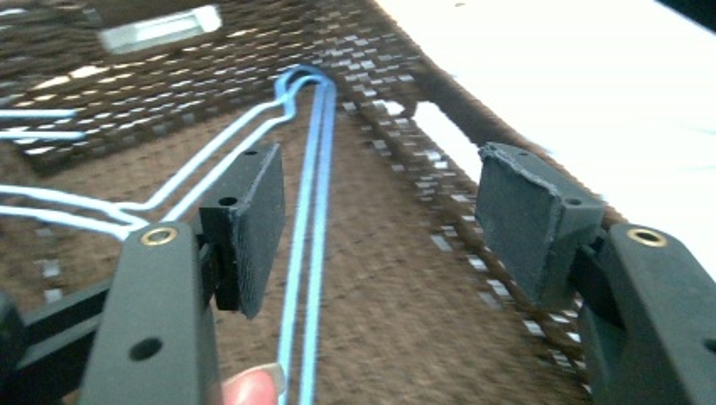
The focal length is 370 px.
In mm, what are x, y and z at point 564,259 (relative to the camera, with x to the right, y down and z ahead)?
(46, 13, 82)

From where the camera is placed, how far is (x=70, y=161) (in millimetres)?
285

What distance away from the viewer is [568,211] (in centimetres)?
7.7

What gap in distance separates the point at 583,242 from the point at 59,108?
0.330m

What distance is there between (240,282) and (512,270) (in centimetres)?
6.9

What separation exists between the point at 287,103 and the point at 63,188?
187 mm

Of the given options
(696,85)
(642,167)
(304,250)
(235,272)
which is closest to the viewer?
(235,272)

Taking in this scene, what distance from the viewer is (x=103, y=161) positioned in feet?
0.947

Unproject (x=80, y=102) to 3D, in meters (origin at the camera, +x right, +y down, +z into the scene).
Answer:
(-0.204, -0.074, 0.267)

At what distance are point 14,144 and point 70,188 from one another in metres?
0.043

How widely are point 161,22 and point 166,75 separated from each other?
38 millimetres

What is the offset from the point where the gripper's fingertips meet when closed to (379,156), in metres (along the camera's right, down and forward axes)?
(0.013, -0.035, 0.208)

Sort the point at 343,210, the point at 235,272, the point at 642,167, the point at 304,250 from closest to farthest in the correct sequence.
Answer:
the point at 235,272
the point at 304,250
the point at 343,210
the point at 642,167

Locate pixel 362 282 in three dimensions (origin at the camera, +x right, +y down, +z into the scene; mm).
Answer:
(3, 55, 254)

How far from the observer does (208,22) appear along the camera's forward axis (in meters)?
0.291

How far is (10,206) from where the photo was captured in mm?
237

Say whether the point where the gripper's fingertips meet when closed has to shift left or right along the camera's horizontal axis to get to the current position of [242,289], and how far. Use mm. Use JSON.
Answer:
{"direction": "left", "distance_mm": 31}

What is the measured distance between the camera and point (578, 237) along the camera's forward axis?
0.079m

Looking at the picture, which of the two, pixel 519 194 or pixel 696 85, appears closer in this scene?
pixel 519 194

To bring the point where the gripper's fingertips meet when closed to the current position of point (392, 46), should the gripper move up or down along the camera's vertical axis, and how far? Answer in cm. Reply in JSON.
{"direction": "up", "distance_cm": 10.3}

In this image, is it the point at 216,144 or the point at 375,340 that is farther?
the point at 216,144

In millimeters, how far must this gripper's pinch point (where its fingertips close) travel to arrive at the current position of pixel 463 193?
150

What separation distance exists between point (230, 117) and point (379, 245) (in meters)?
0.178

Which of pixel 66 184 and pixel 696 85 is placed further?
pixel 696 85

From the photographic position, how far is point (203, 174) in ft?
0.955

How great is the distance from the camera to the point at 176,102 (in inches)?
12.34

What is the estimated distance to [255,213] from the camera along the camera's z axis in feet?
0.280
